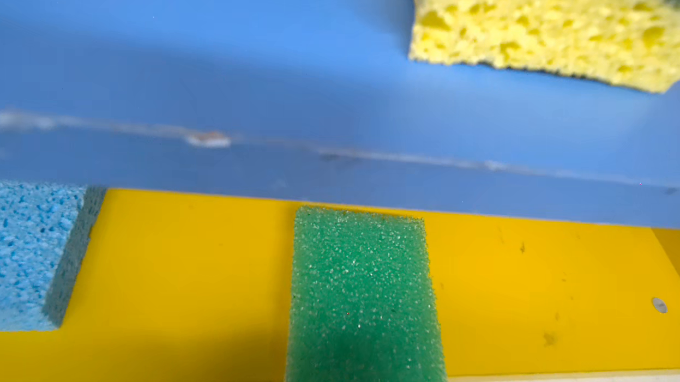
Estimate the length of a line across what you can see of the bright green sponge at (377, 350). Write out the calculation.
Real size ≈ 6.7 cm
Edge pixels: (287, 355), (442, 347)
Apparent size = √((442 - 287)² + (355 - 347)²) = 155 px
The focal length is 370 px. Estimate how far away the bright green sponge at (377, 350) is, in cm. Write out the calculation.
Distance from the camera = focal length × real size / apparent size = 370 × 6.7 / 155 = 16.0 cm
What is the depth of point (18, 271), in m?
0.14
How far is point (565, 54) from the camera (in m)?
0.07
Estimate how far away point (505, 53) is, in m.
0.07
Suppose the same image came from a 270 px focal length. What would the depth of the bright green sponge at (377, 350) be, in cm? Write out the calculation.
Distance from the camera = focal length × real size / apparent size = 270 × 6.7 / 155 = 11.7 cm
